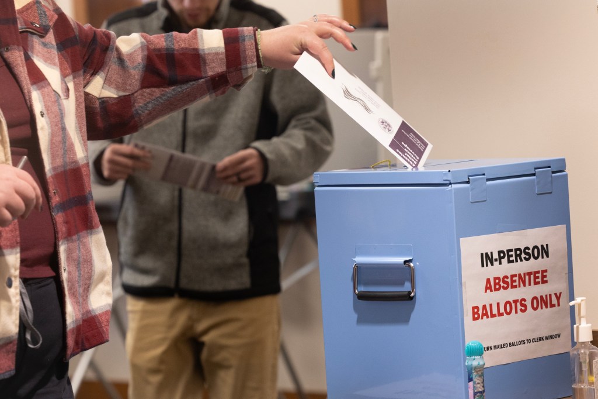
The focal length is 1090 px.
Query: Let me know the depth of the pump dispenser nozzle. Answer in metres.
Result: 1.56 m
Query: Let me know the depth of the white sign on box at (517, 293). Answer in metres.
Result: 1.58 m
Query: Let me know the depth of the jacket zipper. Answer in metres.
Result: 2.57 m
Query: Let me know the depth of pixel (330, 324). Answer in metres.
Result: 1.61 m
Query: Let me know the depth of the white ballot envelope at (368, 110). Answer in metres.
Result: 1.59 m
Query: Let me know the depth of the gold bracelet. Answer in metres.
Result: 1.73 m
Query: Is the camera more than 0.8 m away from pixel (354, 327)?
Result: yes
